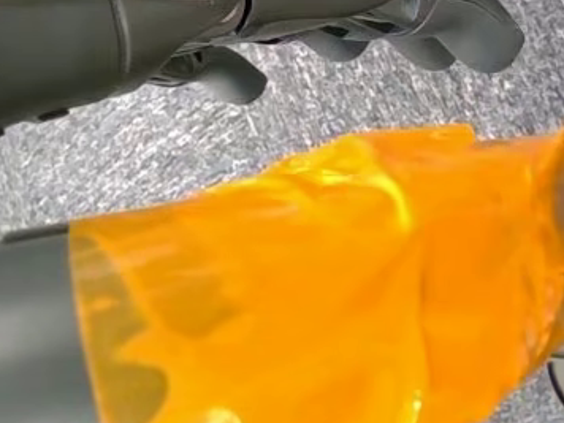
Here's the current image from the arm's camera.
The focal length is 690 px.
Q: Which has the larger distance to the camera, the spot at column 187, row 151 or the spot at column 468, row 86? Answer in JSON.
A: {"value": "spot at column 187, row 151"}
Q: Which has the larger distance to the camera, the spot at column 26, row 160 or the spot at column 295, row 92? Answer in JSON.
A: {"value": "spot at column 26, row 160"}
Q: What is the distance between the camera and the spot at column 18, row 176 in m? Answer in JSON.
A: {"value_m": 1.087}
